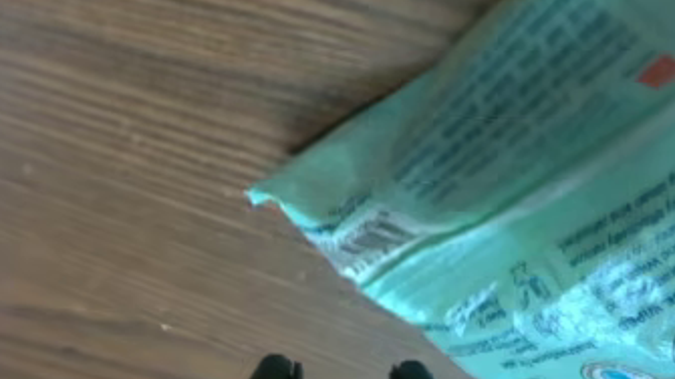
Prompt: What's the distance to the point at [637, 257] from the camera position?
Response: 97 millimeters

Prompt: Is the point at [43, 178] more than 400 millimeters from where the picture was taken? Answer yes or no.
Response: No

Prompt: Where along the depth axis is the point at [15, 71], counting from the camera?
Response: 166 millimeters

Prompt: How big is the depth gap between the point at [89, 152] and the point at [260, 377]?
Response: 83 millimeters

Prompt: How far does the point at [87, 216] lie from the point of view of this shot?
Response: 184 millimeters

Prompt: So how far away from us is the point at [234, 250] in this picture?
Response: 168 millimeters

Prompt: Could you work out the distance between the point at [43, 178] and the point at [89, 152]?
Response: 22 millimeters

